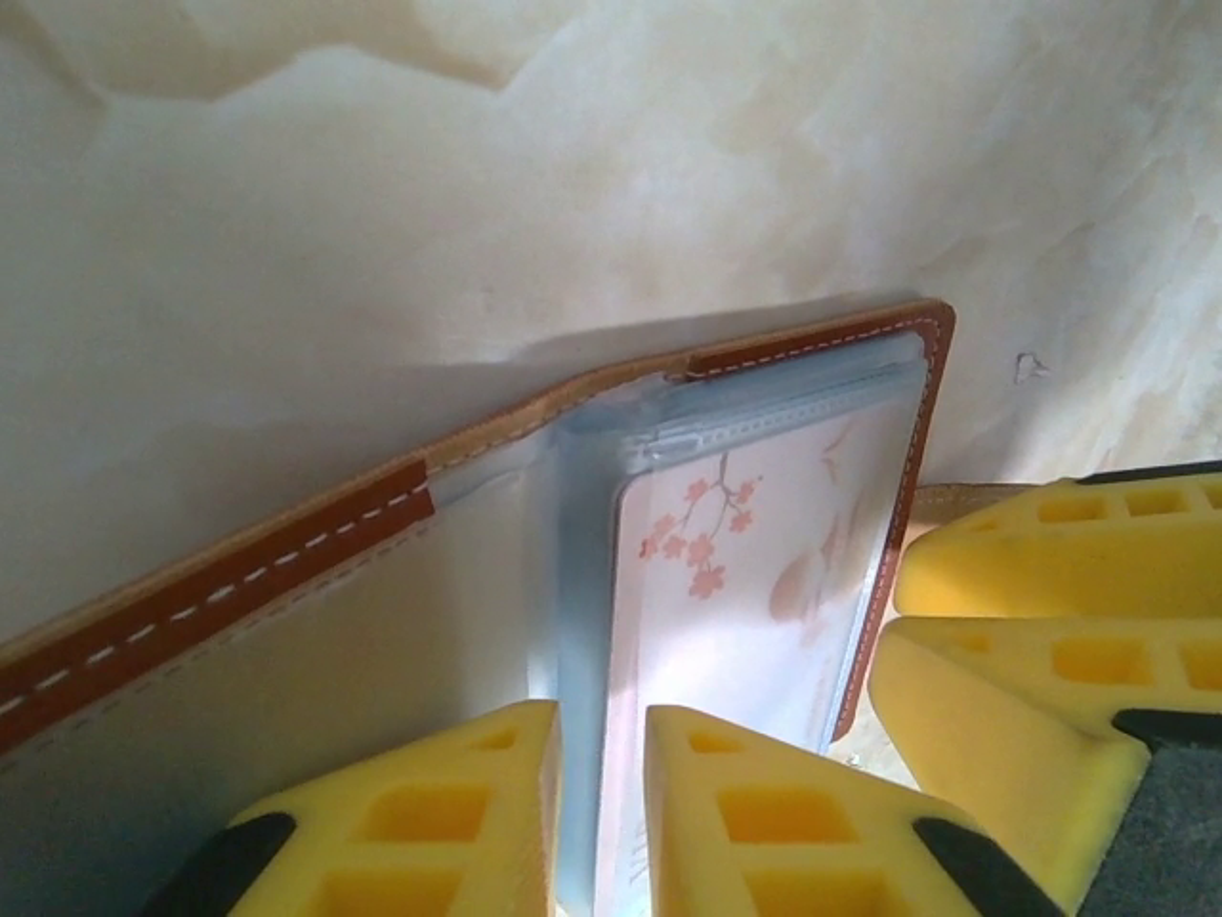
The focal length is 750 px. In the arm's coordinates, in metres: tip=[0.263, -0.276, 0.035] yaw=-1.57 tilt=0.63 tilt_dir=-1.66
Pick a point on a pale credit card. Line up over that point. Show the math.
Pale credit card: pixel (736, 575)
Spot straight below the gripper: (573, 703)
Gap right in the image ≈ 0.027 m
Gap up in the image ≈ 0.010 m
Image right, in the arm's axes = (cos(yaw), sin(yaw)) = (cos(-1.57), sin(-1.57)) = (0.001, -1.000)
Image up, in the arm's axes = (-sin(yaw), cos(yaw)) = (1.000, 0.001)
Move = gap right × image right + gap up × image up = 0.027 × (0.001, -1.000) + 0.010 × (1.000, 0.001) = (0.010, -0.027) m
Goal = tip + move = (0.263, -0.276) + (0.010, -0.027) = (0.273, -0.303) m
Distance to move = √(0.010² + (-0.027)²) = 0.029 m
Lined up before moving (within 0.02 m)? 0.029 ≥ 0.02, so no
